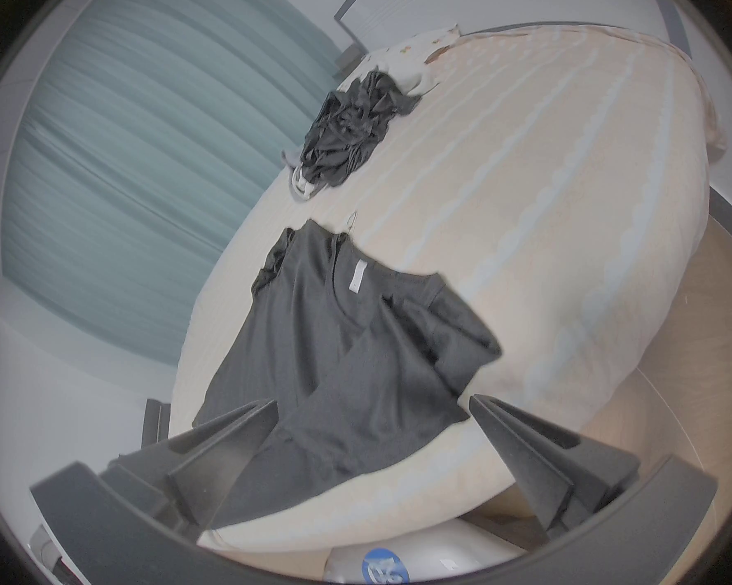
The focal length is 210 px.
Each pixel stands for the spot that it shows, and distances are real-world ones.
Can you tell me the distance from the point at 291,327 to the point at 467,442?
0.238 meters

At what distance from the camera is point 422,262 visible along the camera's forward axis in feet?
0.639

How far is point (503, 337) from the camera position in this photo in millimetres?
124

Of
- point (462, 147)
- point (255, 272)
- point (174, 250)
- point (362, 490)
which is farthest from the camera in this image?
point (174, 250)

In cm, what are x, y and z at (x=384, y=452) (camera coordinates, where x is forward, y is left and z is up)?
(13.4, -1.3, -11.7)

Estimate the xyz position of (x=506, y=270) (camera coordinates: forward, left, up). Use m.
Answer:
(0.141, -0.104, 0.017)

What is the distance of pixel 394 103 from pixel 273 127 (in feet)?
4.289

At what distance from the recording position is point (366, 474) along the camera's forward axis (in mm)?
139

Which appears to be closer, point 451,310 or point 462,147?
point 451,310

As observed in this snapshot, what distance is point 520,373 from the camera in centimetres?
10.9

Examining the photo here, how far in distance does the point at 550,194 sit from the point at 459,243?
0.301 ft

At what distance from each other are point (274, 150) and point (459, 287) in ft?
5.488

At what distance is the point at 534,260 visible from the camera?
0.422 feet

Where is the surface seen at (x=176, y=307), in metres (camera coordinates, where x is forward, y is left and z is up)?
(1.606, 1.794, -0.135)

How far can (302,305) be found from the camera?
0.289 m

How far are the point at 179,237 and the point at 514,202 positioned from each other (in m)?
2.002

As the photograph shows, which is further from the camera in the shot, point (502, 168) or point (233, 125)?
point (233, 125)

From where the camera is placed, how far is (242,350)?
35.5 centimetres

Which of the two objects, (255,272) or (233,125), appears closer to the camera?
(255,272)

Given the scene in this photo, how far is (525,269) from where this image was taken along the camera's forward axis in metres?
0.131

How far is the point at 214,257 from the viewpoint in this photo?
5.046 feet

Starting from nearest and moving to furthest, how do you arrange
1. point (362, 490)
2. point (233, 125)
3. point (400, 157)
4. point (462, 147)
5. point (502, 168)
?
point (362, 490)
point (502, 168)
point (462, 147)
point (400, 157)
point (233, 125)

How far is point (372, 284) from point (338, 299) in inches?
2.06
